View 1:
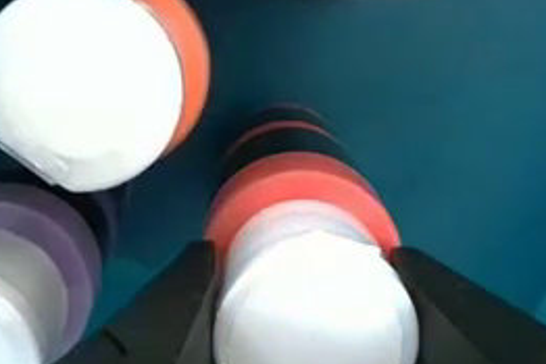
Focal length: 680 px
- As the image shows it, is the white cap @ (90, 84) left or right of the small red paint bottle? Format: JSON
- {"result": "left"}
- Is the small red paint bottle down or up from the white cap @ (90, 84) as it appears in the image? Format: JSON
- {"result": "down"}
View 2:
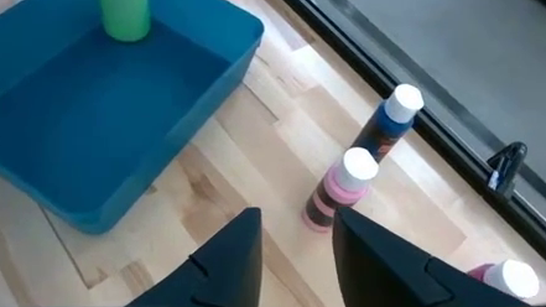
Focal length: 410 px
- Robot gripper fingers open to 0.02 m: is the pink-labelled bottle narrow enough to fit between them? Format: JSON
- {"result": false}
